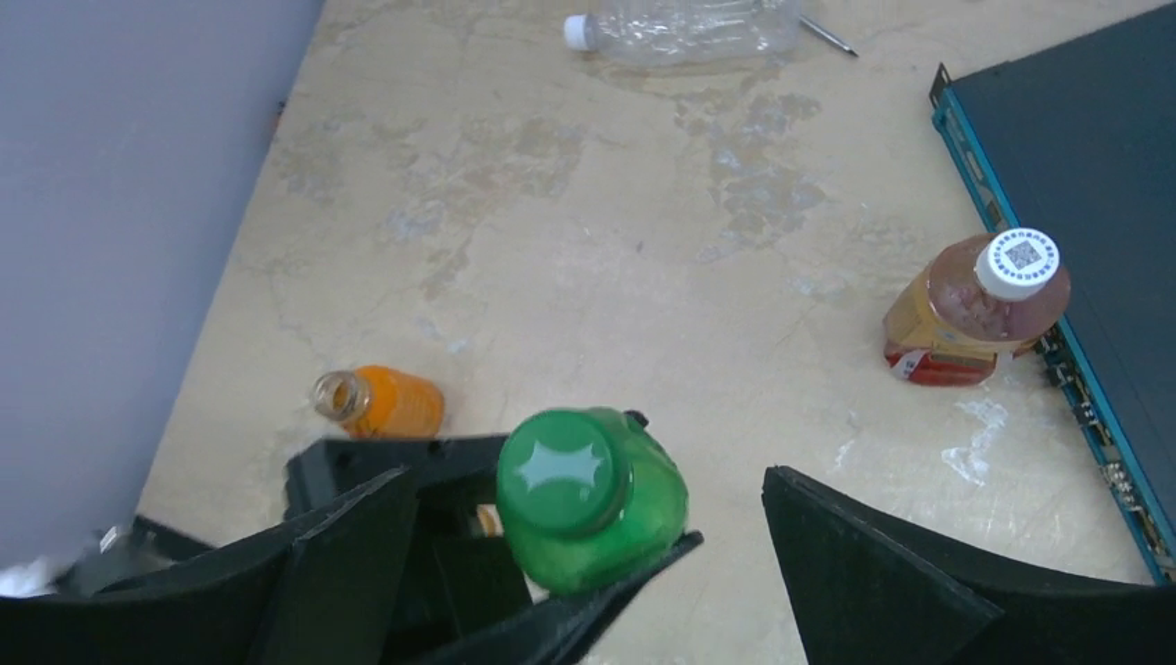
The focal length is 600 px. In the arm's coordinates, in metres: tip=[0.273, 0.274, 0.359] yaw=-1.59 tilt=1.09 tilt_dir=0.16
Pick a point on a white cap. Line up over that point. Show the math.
White cap: at (1018, 262)
Where the gripper would land: (589, 487)
Error right in the image ≈ 0.158 m
Error up in the image ≈ 0.109 m
Image right, in the arm's axes = (cos(yaw), sin(yaw)) = (cos(-1.59), sin(-1.59)) = (-0.019, -1.000)
Image up, in the arm's axes = (-sin(yaw), cos(yaw)) = (1.000, -0.019)
Move = error right × image right + error up × image up = 0.158 × (-0.019, -1.000) + 0.109 × (1.000, -0.019) = (0.106, -0.160) m
New position = tip + move = (0.273, 0.274) + (0.106, -0.160) = (0.379, 0.114) m
Distance to move = √(0.106² + (-0.160)²) = 0.192 m
Lined up before moving (within 0.02 m)? 0.192 ≥ 0.02, so no
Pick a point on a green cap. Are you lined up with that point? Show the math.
Green cap: at (560, 463)
Where the gripper would land: (589, 487)
Error right in the image ≈ -0.001 m
Error up in the image ≈ 0.004 m
Image right, in the arm's axes = (cos(yaw), sin(yaw)) = (cos(-1.59), sin(-1.59)) = (-0.019, -1.000)
Image up, in the arm's axes = (-sin(yaw), cos(yaw)) = (1.000, -0.019)
Move = error right × image right + error up × image up = -0.001 × (-0.019, -1.000) + 0.004 × (1.000, -0.019) = (0.004, 0.001) m
New position = tip + move = (0.273, 0.274) + (0.004, 0.001) = (0.277, 0.275) m
Distance to move = √(0.004² + 0.001²) = 0.004 m
Lined up (within 0.02 m)? 0.004 < 0.02, so yes
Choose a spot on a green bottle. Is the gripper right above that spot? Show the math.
Green bottle: at (594, 498)
Where the gripper would land: (589, 487)
Error right in the image ≈ 0.006 m
Error up in the image ≈ -0.004 m
Image right, in the arm's axes = (cos(yaw), sin(yaw)) = (cos(-1.59), sin(-1.59)) = (-0.019, -1.000)
Image up, in the arm's axes = (-sin(yaw), cos(yaw)) = (1.000, -0.019)
Move = error right × image right + error up × image up = 0.006 × (-0.019, -1.000) + (-0.004) × (1.000, -0.019) = (-0.004, -0.006) m
New position = tip + move = (0.273, 0.274) + (-0.004, -0.006) = (0.269, 0.268) m
Distance to move = √((-0.004)² + (-0.006)²) = 0.007 m
Lined up (within 0.02 m)? 0.007 < 0.02, so yes
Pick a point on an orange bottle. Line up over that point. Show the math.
Orange bottle: at (382, 402)
Where the gripper would land: (589, 487)
Error right in the image ≈ -0.256 m
Error up in the image ≈ 0.094 m
Image right, in the arm's axes = (cos(yaw), sin(yaw)) = (cos(-1.59), sin(-1.59)) = (-0.019, -1.000)
Image up, in the arm's axes = (-sin(yaw), cos(yaw)) = (1.000, -0.019)
Move = error right × image right + error up × image up = -0.256 × (-0.019, -1.000) + 0.094 × (1.000, -0.019) = (0.099, 0.254) m
New position = tip + move = (0.273, 0.274) + (0.099, 0.254) = (0.372, 0.528) m
Distance to move = √(0.099² + 0.254²) = 0.273 m
Lined up before moving (within 0.02 m)? 0.273 ≥ 0.02, so no
